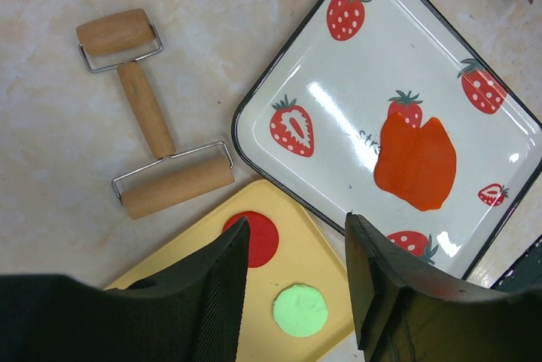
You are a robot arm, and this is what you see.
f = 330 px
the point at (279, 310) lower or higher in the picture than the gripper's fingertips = lower
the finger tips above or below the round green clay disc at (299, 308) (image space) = above
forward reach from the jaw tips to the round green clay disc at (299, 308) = 5.0cm
